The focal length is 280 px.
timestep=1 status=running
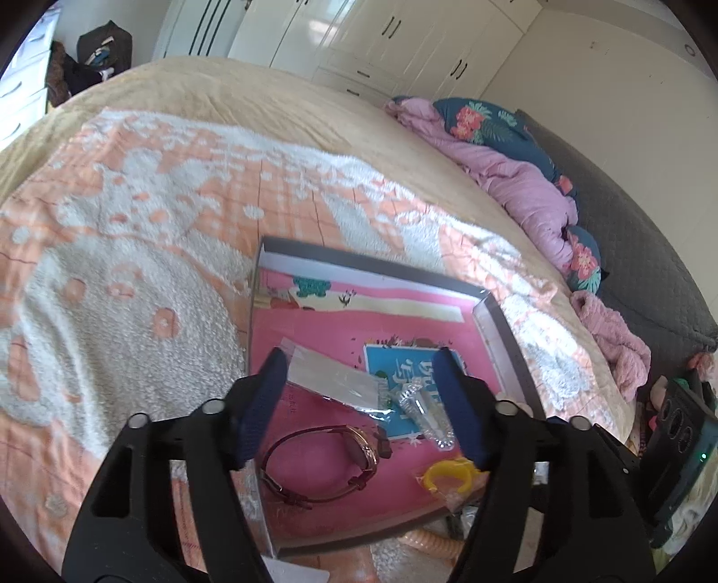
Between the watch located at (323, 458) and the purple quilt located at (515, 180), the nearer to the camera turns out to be the watch.
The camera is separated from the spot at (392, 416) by 20.2 cm.
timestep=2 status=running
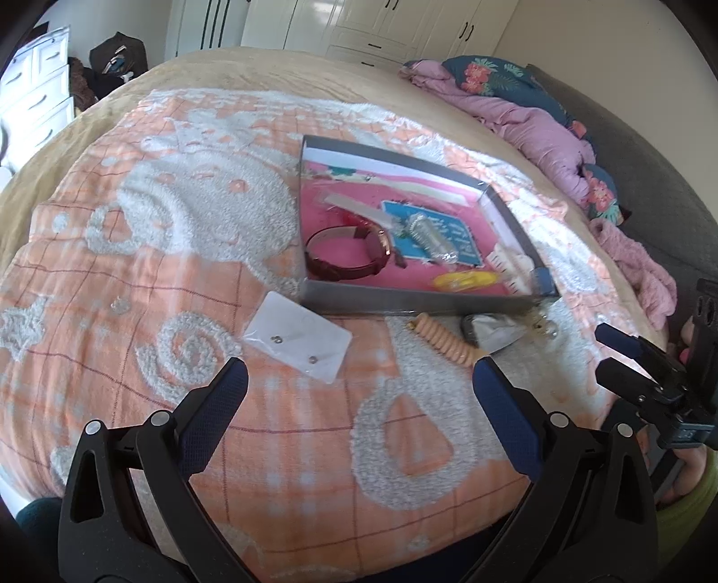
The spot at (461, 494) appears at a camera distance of 14.9 cm.
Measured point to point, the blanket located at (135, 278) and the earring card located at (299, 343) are 14.6 cm apart.
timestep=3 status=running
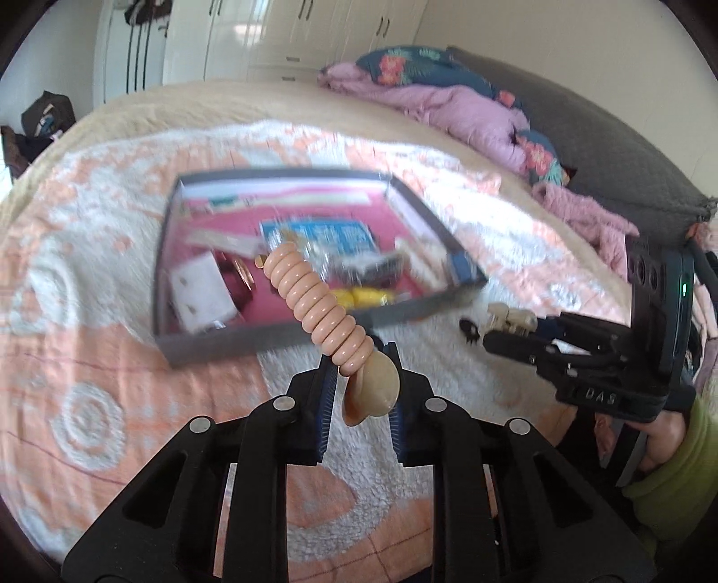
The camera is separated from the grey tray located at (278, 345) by 18.8 cm.
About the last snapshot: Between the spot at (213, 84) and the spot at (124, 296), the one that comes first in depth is the spot at (124, 296).
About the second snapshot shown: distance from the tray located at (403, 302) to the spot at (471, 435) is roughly 11.9 cm
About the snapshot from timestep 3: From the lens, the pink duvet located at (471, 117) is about 93.1 cm away.
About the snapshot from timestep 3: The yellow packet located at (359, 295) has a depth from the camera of 21.6 cm.
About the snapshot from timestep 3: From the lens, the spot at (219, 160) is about 37.0 cm away.
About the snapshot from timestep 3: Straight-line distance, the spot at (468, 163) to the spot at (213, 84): 124.3 cm.
